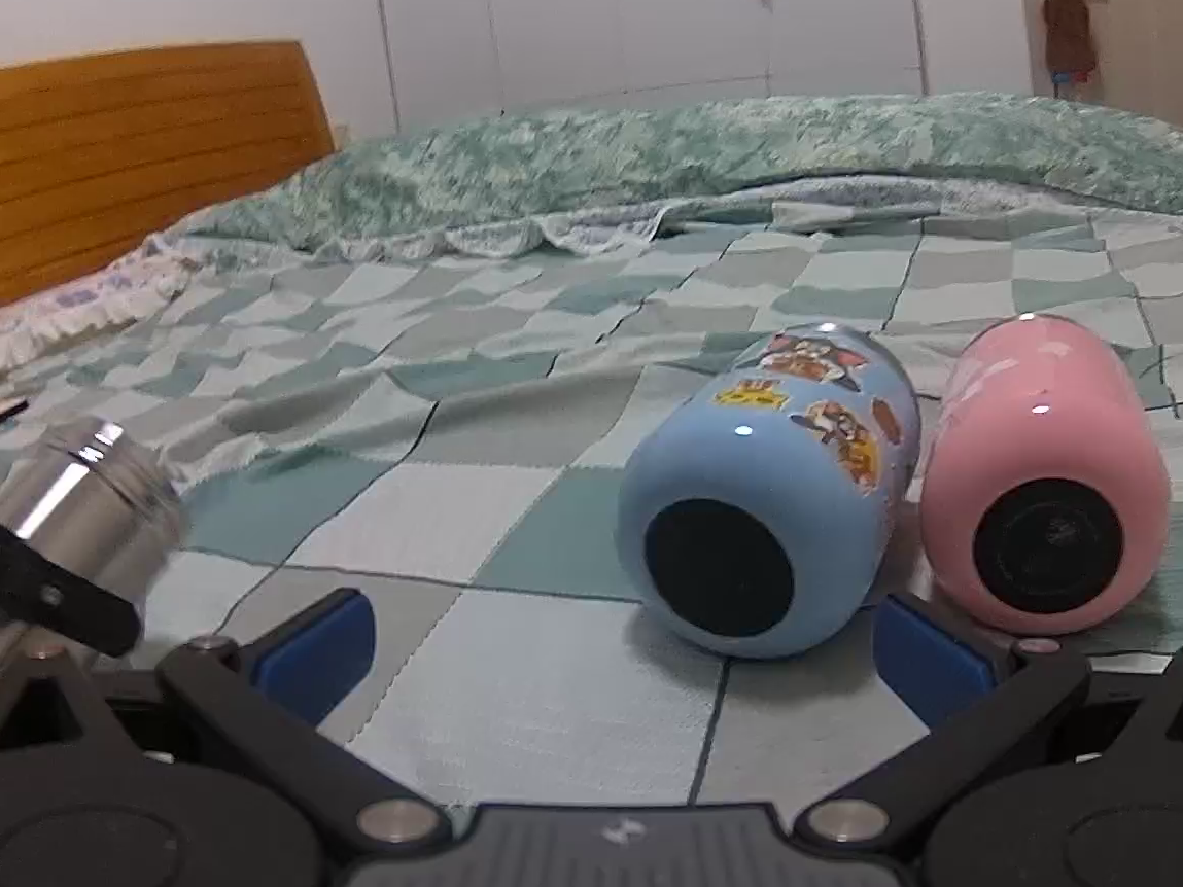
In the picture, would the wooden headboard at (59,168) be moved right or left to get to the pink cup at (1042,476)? right
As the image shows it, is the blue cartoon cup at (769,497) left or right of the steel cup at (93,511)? right
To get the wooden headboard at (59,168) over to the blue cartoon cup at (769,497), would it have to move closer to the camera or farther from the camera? closer
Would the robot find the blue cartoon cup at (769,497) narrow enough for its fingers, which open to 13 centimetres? yes
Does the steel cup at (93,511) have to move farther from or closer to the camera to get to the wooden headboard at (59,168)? farther
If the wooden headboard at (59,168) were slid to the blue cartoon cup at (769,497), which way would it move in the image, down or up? down
